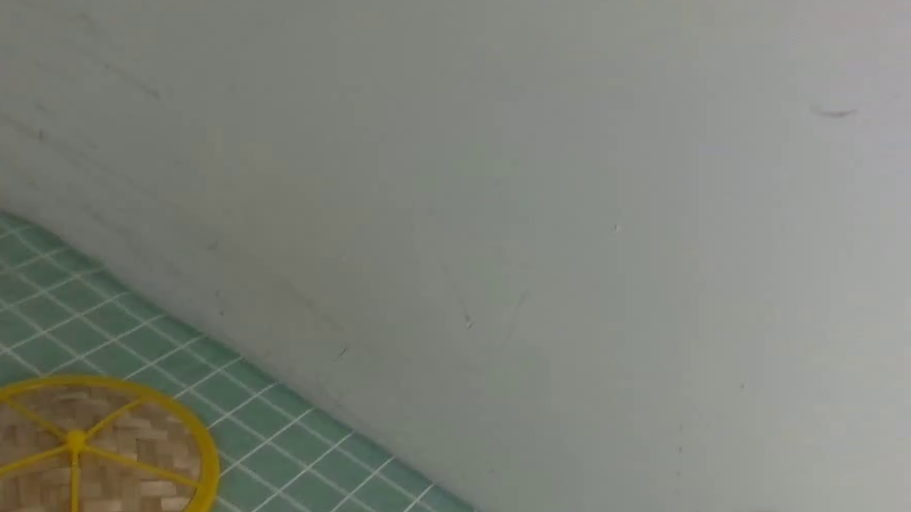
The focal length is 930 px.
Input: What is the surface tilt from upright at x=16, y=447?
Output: 78°
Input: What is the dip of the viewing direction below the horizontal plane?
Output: 30°
